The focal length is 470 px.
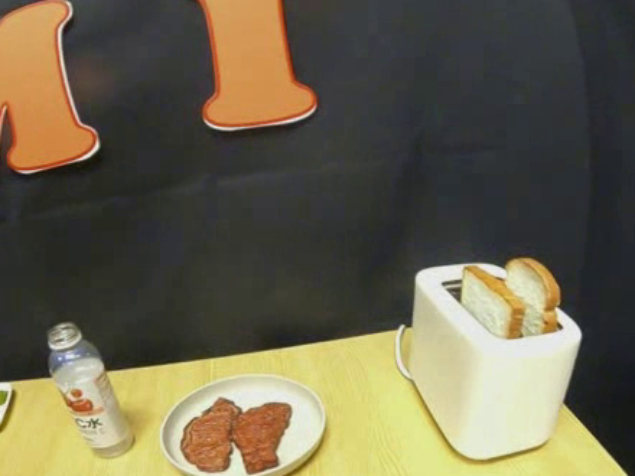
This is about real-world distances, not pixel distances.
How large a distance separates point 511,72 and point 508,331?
51.0 cm

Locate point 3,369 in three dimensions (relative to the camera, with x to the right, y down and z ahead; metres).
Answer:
(-0.594, 0.266, 0.705)

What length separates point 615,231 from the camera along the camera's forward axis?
0.686 meters

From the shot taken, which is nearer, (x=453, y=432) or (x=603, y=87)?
(x=453, y=432)

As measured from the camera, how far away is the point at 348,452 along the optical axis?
47.2 cm

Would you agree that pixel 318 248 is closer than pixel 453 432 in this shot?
No

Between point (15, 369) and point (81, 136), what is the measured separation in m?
0.514

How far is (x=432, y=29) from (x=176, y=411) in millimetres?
731

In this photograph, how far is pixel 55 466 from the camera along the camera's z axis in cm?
45.7

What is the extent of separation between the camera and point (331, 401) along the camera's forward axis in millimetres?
572

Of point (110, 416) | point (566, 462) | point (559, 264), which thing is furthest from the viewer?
point (559, 264)

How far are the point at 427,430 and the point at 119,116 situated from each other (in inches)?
24.84

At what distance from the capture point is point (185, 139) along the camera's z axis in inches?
25.43

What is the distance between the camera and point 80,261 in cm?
67.5

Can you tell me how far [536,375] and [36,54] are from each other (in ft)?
2.564

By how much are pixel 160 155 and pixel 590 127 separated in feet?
2.378

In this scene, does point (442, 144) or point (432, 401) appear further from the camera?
point (442, 144)

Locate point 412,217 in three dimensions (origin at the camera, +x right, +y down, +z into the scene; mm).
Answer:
(151, -40, 734)

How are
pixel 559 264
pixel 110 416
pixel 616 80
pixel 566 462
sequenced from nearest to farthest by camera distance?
pixel 566 462 < pixel 110 416 < pixel 616 80 < pixel 559 264

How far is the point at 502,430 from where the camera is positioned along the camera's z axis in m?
0.410

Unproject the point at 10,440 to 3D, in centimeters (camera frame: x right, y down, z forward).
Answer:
(-44.3, 32.1, 50.7)

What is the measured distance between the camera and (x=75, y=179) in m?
0.632

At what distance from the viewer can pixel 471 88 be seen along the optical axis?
68.2cm
